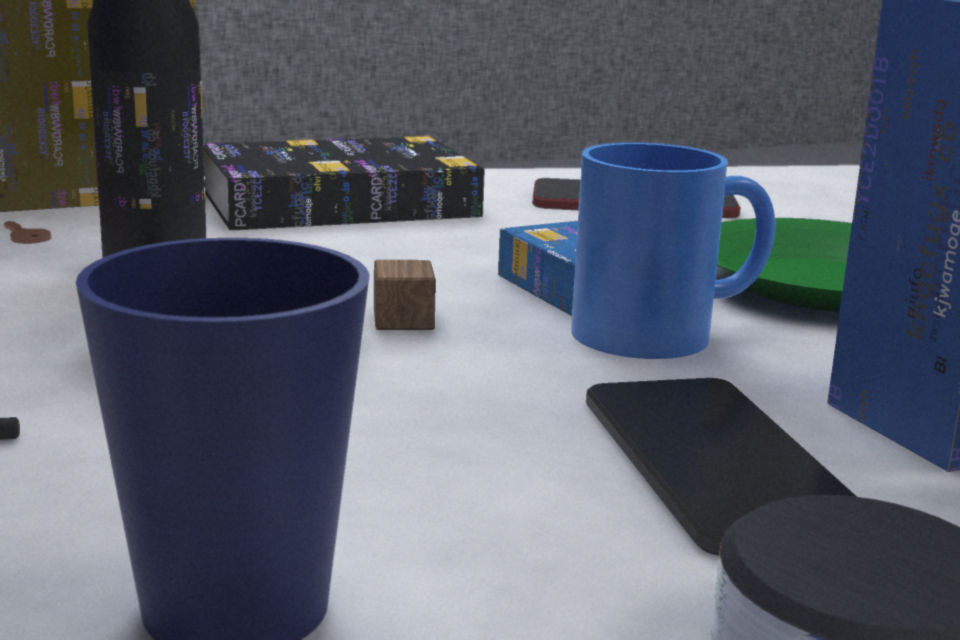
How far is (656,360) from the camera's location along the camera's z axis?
0.61 metres

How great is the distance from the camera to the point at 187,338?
314mm

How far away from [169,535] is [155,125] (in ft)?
1.27

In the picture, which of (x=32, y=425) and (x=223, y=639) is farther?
(x=32, y=425)

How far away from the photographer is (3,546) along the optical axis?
414 millimetres

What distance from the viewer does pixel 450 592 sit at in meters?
0.40

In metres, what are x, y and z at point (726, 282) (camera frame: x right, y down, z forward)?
(0.128, -0.020, 0.645)

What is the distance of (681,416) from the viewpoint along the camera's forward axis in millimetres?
520

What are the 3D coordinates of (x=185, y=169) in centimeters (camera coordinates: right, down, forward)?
(-16.6, -8.5, 69.7)

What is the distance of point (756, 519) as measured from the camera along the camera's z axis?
37.7 cm

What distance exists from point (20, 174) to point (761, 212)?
0.49 metres

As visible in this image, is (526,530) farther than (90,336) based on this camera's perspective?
Yes

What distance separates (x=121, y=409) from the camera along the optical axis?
1.090 feet

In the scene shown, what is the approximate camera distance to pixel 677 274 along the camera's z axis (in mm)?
596

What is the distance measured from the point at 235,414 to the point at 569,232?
41.8 centimetres

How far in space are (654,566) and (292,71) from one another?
12.215 feet

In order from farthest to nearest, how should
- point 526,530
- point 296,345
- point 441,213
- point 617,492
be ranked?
1. point 441,213
2. point 617,492
3. point 526,530
4. point 296,345
